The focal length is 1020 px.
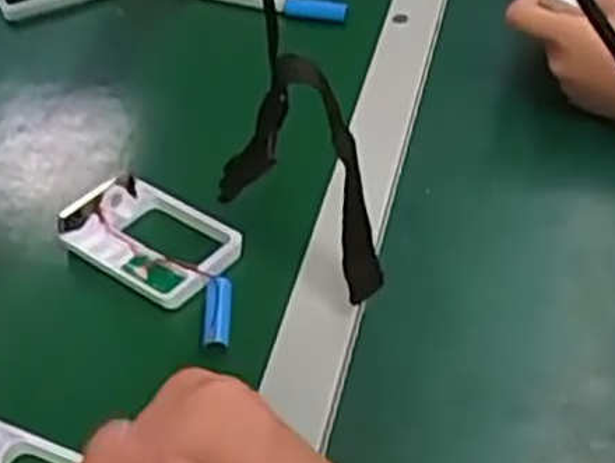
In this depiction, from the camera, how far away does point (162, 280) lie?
1.962 feet

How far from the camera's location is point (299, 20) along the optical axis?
840 mm

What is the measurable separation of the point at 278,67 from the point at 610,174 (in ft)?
0.912

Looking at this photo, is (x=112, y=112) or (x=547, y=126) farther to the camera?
(x=112, y=112)

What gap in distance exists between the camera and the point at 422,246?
23.96 inches

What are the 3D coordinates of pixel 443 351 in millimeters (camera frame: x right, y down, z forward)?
(73, 64, 547)

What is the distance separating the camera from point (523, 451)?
1.635ft

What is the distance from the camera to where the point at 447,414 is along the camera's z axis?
519 mm

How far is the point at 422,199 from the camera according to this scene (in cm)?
64.4

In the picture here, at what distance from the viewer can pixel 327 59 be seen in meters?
0.873

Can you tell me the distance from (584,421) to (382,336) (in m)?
0.115

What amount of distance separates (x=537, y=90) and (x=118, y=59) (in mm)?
414

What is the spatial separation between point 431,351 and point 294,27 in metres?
0.387

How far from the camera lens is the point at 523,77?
0.697m

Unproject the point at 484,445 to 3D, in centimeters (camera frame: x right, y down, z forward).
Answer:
(8.8, 10.6, 50.6)

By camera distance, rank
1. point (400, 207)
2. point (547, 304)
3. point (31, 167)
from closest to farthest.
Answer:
point (547, 304) → point (400, 207) → point (31, 167)

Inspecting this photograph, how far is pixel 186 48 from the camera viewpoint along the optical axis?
0.921 m

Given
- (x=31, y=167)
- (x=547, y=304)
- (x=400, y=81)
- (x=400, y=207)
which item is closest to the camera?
(x=547, y=304)

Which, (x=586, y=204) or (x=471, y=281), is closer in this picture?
(x=471, y=281)

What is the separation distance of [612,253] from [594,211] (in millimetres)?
42

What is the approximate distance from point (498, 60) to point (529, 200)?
11.3 cm

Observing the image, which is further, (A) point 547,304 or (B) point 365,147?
(B) point 365,147

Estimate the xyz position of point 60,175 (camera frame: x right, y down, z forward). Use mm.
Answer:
(-174, -39, 718)
